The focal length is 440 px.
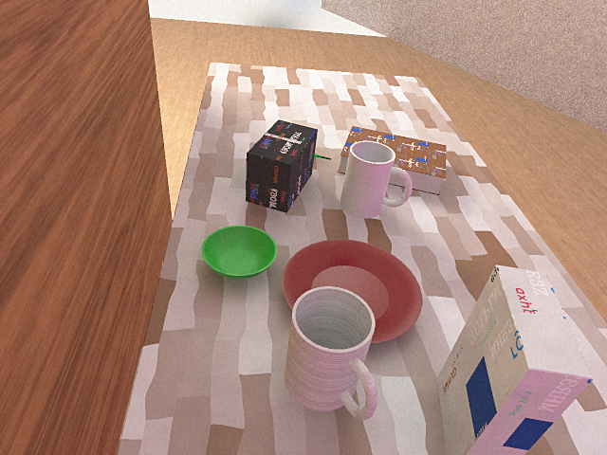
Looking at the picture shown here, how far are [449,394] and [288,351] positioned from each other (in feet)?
0.52

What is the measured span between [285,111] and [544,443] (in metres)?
0.74

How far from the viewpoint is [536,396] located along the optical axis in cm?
29.9

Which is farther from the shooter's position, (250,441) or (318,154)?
(318,154)

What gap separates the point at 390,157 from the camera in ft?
2.13

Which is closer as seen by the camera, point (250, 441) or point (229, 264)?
point (250, 441)

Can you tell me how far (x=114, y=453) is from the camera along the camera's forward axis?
2.819ft

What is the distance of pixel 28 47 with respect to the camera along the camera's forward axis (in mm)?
490

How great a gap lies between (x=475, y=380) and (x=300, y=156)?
0.39 meters

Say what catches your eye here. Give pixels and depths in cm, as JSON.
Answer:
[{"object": "mug", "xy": [370, 179], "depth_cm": 62.7}, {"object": "bowl", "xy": [239, 251], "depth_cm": 57.9}, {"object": "box", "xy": [280, 165], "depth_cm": 61.4}]

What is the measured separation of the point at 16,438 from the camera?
486mm

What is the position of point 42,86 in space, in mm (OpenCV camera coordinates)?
(-311, -167, 523)

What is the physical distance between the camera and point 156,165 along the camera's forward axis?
46.51 inches

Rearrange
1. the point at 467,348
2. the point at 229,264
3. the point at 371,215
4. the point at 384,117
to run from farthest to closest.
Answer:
the point at 384,117 > the point at 371,215 > the point at 229,264 > the point at 467,348

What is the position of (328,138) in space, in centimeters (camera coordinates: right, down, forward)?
(4.9, -17.4, 86.1)

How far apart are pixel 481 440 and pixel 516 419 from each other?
1.52 inches

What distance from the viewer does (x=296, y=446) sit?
39.4 cm

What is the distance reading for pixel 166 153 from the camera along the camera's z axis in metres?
2.48
